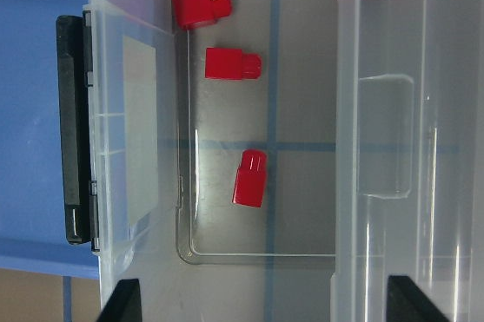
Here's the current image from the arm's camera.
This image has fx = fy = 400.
[request] I need the length of the red block seen at 251,172. In metres, please. Roughly is fine. Just the number.
[reply] 0.06
[request] Is the red block seen at 251,172 more than 0.02 m wide, edge to edge? Answer yes or no.
[reply] Yes
